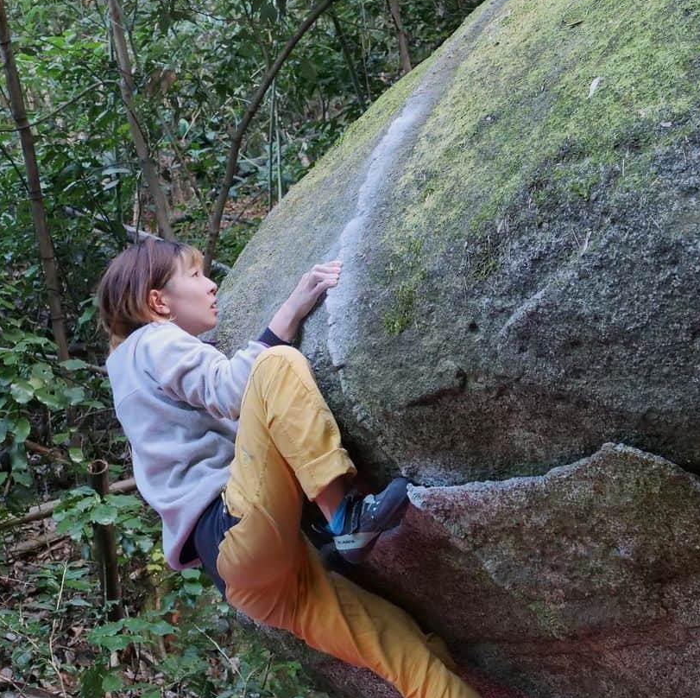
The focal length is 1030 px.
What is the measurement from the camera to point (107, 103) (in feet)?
21.4

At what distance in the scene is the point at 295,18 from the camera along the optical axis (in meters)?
6.84

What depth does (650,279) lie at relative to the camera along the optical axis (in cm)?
206

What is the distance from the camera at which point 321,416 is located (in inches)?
103

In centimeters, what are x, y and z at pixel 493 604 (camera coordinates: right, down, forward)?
(41, 73, 292)

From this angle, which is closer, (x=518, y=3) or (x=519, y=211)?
(x=519, y=211)

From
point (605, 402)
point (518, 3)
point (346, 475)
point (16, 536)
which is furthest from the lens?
point (16, 536)

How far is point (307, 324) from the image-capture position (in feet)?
9.30

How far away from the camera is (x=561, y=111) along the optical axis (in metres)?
2.37

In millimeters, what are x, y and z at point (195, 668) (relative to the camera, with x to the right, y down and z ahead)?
(-832, 1718, 5533)

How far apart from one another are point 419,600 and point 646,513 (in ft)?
3.54

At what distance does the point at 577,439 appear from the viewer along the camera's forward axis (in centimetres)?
228

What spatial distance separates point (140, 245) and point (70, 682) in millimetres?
3258

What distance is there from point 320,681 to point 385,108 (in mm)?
2079

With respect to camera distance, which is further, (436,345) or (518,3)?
(518,3)

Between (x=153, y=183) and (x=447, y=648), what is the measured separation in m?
3.74

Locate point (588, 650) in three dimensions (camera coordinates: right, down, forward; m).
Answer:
(0.64, 0.82, 2.78)

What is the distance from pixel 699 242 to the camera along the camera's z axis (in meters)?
2.00

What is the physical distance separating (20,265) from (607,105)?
6271 mm

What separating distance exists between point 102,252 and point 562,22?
4779 millimetres

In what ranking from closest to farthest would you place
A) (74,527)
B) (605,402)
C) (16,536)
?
1. (605,402)
2. (74,527)
3. (16,536)

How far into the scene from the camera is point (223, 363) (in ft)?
9.51

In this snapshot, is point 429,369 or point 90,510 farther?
point 90,510
